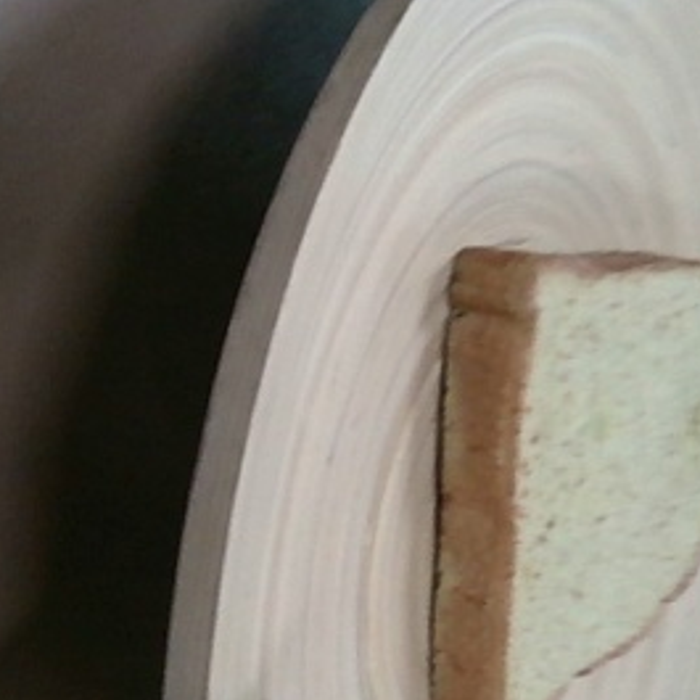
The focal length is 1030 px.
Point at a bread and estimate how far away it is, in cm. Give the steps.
Position in the image: (593, 368)
Edges: (577, 676), (598, 254)
Span in the image = √((598 - 577)² + (676 - 254)²) = 423 px
Physical span ≈ 10.5 cm
Distance from the camera = focal length · physical span / span in the image = 1030 · 10.5 / 423 = 25.6 cm
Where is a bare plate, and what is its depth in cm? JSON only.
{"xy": [545, 91], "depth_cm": 22.1}
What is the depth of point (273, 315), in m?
0.13
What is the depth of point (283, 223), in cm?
13.8
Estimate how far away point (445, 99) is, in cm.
18.9
